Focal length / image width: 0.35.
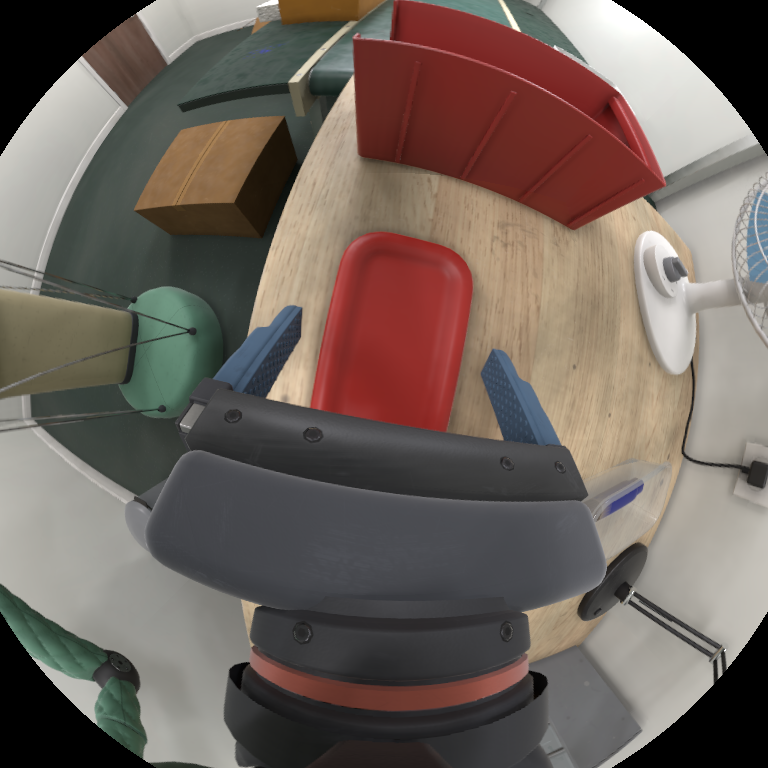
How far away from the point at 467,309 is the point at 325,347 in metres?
0.102

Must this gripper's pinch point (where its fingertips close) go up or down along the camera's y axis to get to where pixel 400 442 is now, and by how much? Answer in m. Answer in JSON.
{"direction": "down", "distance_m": 0.039}

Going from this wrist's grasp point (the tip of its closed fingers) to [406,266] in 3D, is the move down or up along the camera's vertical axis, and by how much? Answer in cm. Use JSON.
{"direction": "up", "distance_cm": 5.9}

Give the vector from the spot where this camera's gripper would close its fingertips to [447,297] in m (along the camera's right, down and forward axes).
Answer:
(0.038, -0.037, 0.031)

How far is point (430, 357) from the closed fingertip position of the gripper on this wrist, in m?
0.042

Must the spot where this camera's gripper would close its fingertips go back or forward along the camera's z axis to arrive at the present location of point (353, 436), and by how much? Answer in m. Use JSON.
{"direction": "back", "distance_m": 0.088}

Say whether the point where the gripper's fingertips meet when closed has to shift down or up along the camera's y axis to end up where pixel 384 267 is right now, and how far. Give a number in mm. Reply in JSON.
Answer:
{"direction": "up", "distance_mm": 57}

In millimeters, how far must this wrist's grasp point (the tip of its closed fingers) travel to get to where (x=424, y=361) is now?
40

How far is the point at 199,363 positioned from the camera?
0.790 m

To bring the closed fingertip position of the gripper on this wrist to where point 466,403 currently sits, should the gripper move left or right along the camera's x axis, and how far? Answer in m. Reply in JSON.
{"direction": "right", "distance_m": 0.056}

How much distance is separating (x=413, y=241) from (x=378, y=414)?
0.413ft

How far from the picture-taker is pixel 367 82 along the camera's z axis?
92 mm

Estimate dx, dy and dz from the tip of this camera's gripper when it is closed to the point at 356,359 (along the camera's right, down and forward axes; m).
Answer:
(-0.026, 0.008, 0.030)

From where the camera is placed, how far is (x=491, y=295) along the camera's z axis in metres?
0.197

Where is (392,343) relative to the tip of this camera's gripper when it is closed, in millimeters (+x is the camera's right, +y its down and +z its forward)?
(-2, -3, 31)

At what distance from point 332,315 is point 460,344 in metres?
0.090

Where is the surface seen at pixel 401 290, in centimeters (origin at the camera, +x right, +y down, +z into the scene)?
(1.2, -6.5, 17.9)

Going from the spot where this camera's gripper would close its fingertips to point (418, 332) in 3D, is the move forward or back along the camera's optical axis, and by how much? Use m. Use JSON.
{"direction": "forward", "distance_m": 0.032}

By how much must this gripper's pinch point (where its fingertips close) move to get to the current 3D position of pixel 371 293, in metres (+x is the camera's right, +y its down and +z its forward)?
(-0.016, -0.038, 0.027)

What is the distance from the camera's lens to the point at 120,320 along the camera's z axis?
610mm
